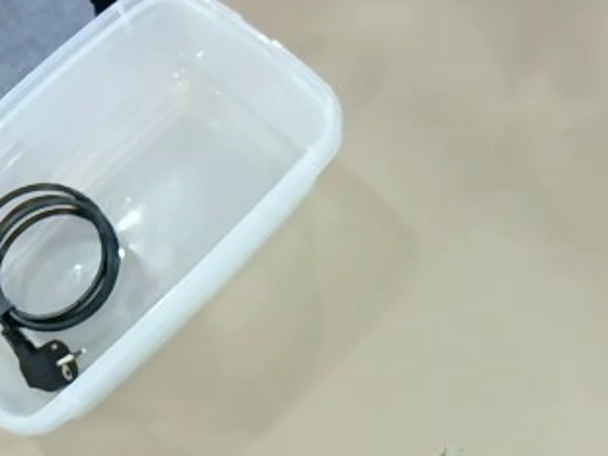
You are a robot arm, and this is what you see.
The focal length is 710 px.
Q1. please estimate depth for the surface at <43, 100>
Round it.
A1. Depth: 53 centimetres.

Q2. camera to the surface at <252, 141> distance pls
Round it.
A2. 60 centimetres.

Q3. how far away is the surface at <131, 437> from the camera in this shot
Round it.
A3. Depth: 53 centimetres.

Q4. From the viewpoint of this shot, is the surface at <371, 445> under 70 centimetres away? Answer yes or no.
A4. yes

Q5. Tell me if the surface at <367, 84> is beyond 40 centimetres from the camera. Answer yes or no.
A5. yes

